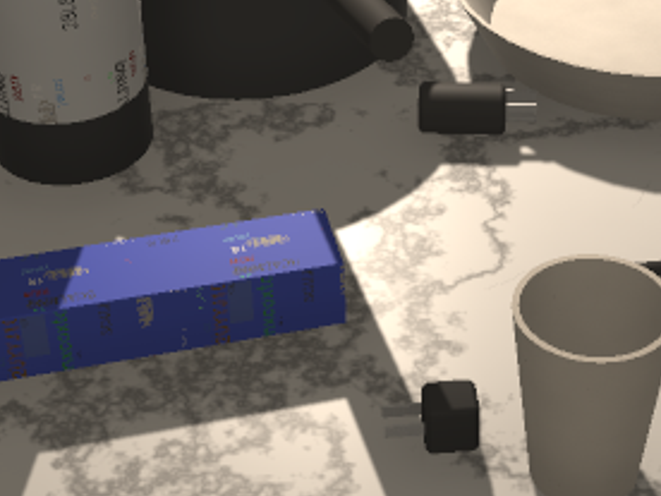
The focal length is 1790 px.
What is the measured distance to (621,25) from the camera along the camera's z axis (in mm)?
1067

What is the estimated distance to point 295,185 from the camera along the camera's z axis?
95.8cm

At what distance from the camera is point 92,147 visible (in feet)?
3.13

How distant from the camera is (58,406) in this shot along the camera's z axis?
832mm

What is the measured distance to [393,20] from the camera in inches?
31.99

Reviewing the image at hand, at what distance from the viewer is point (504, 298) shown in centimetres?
88.0

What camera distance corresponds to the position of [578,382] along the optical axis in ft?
2.34
